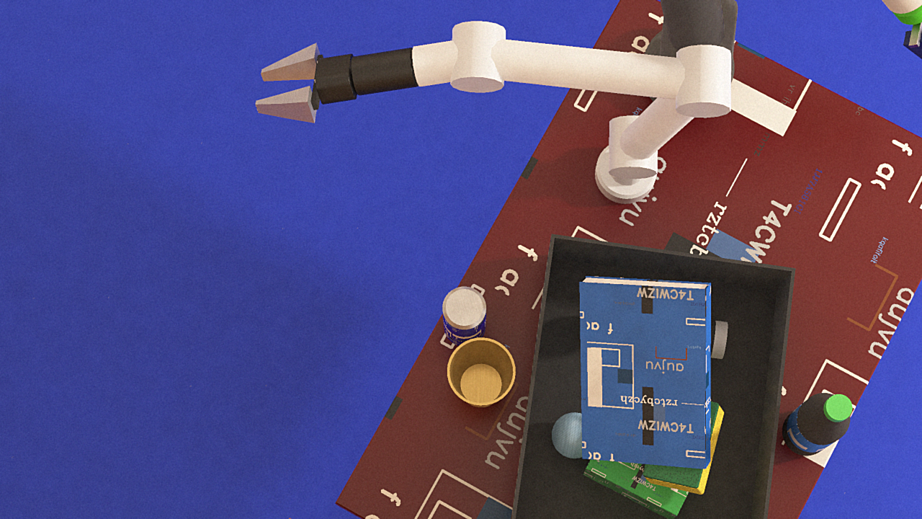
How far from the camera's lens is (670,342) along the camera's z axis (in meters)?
2.29

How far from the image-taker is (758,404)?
247.1 cm

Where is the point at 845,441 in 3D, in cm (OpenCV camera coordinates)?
(60.8, 28.8, 310.3)

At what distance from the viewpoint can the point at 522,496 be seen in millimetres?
2449

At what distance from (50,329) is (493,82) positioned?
124.2 cm

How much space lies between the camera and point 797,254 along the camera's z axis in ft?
8.25

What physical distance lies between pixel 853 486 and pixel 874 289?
26.47 inches

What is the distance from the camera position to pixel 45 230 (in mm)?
3184

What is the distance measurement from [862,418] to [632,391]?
90.3 centimetres

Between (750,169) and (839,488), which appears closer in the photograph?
(750,169)

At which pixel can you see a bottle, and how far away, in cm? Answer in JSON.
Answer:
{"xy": [817, 423], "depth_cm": 229.8}

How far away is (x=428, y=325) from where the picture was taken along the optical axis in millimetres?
3147

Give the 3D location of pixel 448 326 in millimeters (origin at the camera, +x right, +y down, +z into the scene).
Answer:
(-15, 82, 2396)

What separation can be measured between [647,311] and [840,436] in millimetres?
278

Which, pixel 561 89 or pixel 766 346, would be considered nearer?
pixel 766 346

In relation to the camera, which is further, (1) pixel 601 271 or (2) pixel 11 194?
(2) pixel 11 194

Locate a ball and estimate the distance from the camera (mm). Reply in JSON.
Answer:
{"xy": [568, 435], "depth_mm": 2409}

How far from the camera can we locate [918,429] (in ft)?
10.19

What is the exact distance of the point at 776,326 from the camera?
2453 mm
